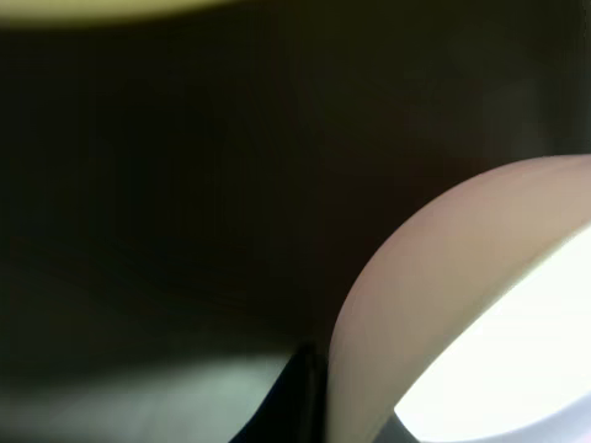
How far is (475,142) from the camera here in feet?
0.307

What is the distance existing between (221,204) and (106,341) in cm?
3.9

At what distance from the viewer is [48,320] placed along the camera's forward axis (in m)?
0.084

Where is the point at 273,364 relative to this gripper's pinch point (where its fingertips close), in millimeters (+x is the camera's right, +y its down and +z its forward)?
(-12, 2, 7)

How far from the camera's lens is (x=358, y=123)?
85mm

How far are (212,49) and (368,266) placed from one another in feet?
0.188

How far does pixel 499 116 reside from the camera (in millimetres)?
93

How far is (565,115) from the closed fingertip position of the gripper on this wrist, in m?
0.088

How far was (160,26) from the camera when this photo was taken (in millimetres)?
72

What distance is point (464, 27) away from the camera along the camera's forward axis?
0.274ft

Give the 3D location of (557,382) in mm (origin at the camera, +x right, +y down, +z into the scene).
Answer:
(81, 50, 117)

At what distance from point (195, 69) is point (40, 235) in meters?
0.042

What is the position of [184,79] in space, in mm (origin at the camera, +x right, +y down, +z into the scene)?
(-20, -26, 75)

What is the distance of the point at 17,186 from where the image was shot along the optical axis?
0.245 ft

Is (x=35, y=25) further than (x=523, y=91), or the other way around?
(x=523, y=91)

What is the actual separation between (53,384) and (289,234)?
0.196ft

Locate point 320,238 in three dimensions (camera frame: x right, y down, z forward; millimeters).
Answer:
(6, 4, 93)

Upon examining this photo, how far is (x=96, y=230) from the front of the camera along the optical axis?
0.081 meters

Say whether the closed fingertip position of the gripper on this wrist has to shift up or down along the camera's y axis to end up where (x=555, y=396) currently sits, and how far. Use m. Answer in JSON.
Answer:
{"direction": "down", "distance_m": 0.021}

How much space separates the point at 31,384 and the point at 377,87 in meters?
0.096

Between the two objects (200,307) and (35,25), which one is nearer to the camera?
(35,25)

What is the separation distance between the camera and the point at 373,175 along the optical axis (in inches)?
3.56

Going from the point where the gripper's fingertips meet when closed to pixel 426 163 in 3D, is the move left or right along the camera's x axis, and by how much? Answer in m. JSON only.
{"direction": "right", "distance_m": 0.024}
